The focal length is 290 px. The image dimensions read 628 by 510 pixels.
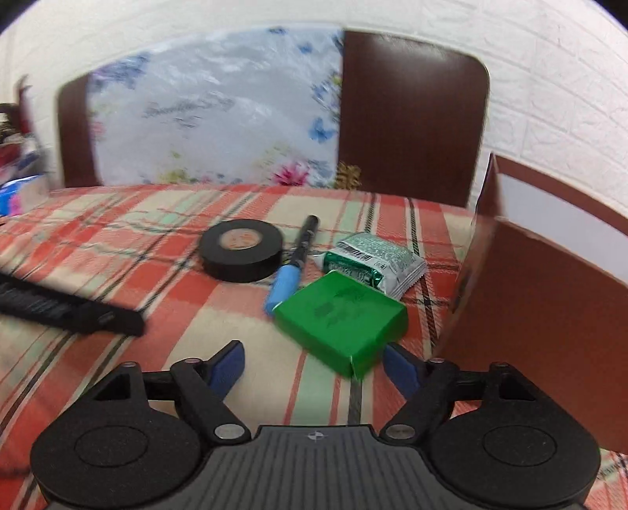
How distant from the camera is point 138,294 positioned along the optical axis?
194 millimetres

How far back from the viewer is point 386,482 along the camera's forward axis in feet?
0.135

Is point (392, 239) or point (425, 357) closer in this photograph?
point (425, 357)

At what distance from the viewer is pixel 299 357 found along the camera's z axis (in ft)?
0.537

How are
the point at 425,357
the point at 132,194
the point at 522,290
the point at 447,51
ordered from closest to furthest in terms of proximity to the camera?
the point at 522,290 → the point at 425,357 → the point at 447,51 → the point at 132,194

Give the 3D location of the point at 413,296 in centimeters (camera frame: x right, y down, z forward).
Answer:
(7.3, 1.6, 21.6)

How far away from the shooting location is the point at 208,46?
30.4cm

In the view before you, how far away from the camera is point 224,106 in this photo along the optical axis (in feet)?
1.165

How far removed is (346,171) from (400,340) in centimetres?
28.9

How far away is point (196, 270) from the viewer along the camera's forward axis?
224 millimetres

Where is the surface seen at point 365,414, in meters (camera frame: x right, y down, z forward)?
(0.024, 0.071, 0.135)

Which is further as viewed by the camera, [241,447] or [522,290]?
[522,290]

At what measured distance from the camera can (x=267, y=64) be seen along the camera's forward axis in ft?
1.045

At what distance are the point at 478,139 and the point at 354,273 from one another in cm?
30.2

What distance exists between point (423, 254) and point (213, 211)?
0.232 metres

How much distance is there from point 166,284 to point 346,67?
1.119 ft

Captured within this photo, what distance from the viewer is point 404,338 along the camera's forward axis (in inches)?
7.08

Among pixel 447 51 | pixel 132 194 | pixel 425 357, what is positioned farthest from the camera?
pixel 132 194

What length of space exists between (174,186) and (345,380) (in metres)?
0.389

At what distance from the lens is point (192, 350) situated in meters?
0.160

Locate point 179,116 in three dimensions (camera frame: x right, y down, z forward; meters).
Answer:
(-0.219, -0.250, 0.366)

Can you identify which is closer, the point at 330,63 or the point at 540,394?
the point at 540,394

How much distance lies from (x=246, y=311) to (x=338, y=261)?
79mm
